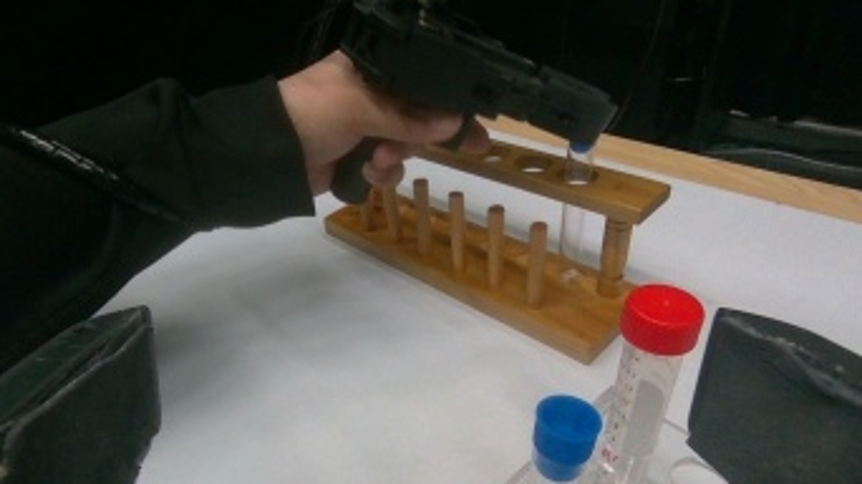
Q: Along its longest axis, how long is the blue cap @ (565, 417)? [cm]
A: It measures roughly 2.2 centimetres.
Q: Would a ruler show the blue cap @ (565, 417) as wider than 2.6 centimetres? Reply YES or NO.
A: NO.
Q: Give me the depth of the wooden rack. [cm]
A: I'd say 34.1 centimetres.
